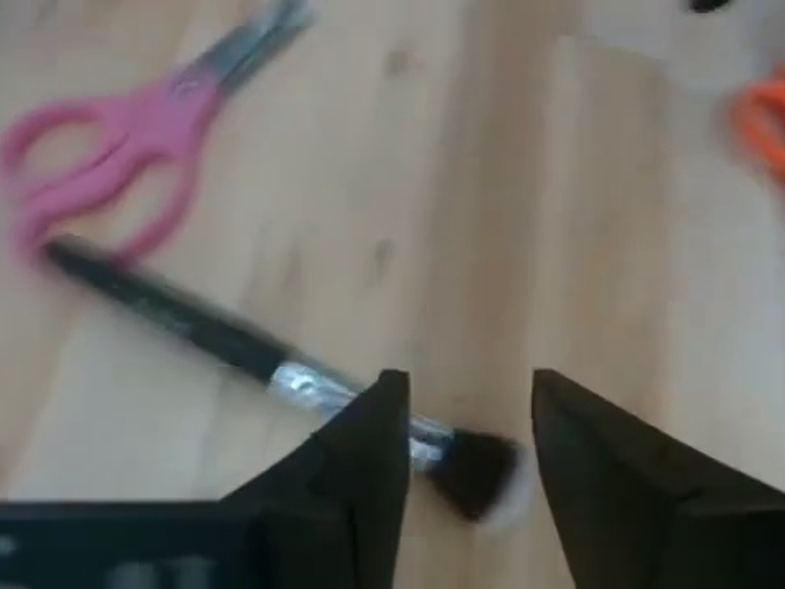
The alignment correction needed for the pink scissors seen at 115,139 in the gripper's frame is 11 cm to the left and 5 cm up.
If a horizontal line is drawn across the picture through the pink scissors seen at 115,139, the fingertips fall below it.
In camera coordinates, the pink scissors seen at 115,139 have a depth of 17 cm.
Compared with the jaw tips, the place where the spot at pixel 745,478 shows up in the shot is lower.
